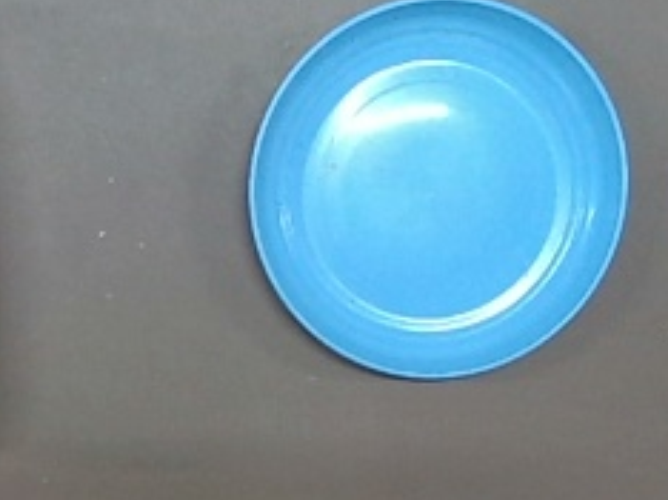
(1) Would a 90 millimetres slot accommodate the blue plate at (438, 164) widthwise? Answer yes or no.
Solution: No
